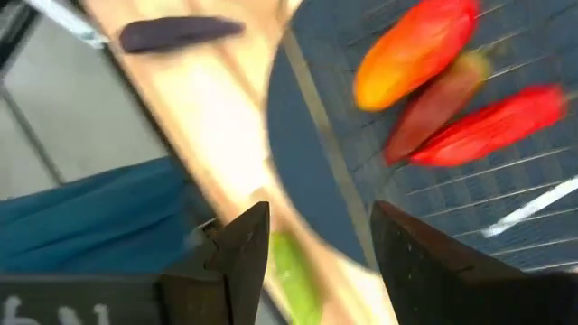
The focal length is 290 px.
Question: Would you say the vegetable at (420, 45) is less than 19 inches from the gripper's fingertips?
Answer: yes

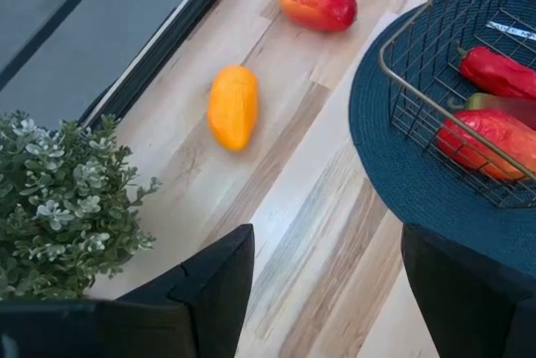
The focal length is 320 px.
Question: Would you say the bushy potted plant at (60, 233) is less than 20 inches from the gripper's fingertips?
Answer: yes

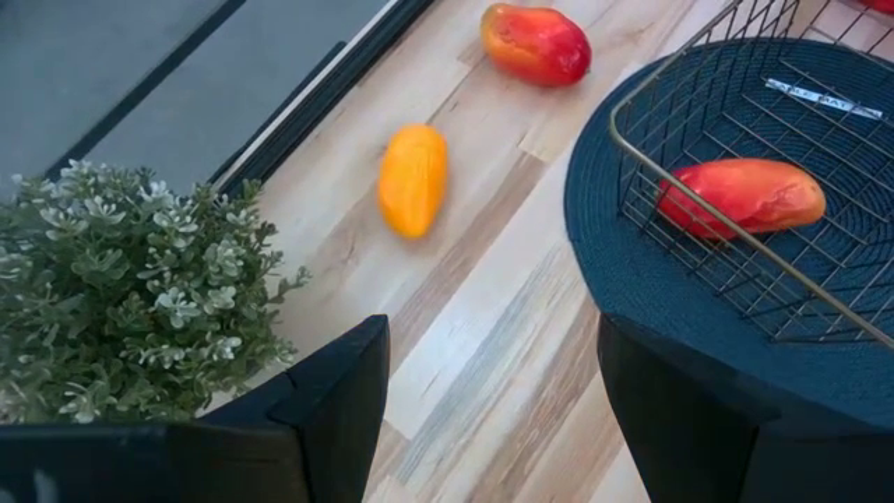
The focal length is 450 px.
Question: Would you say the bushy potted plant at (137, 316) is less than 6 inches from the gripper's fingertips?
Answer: no

